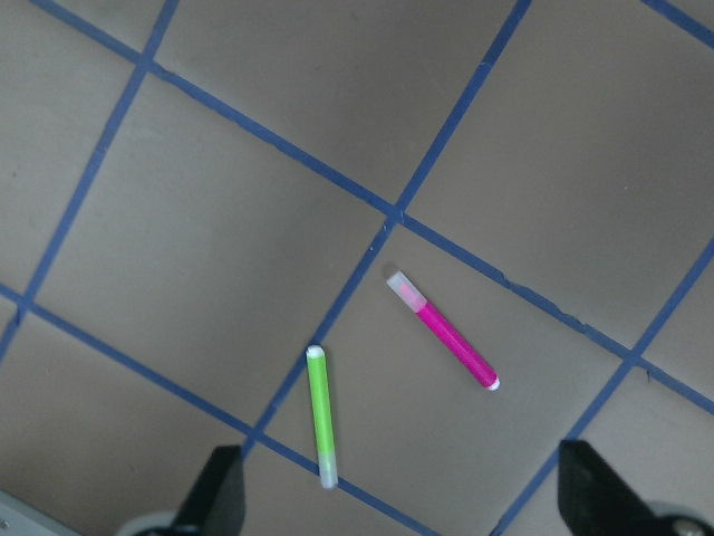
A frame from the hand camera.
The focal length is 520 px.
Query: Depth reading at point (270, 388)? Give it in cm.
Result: 46.8 centimeters.
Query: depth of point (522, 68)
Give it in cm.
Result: 40.6 centimeters.
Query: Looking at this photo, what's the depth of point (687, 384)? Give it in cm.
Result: 44.8 centimeters.
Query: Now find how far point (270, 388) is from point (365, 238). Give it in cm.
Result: 16.1 centimeters.
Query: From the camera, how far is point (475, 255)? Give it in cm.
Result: 43.5 centimeters.
